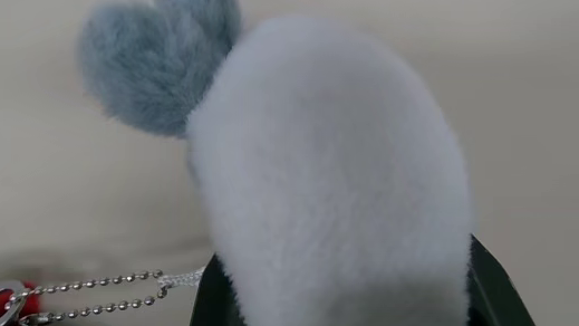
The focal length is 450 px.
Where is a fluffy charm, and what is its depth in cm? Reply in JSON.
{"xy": [327, 165], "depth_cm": 5.8}
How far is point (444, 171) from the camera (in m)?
0.063
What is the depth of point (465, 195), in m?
0.067
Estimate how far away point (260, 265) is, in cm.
5.8
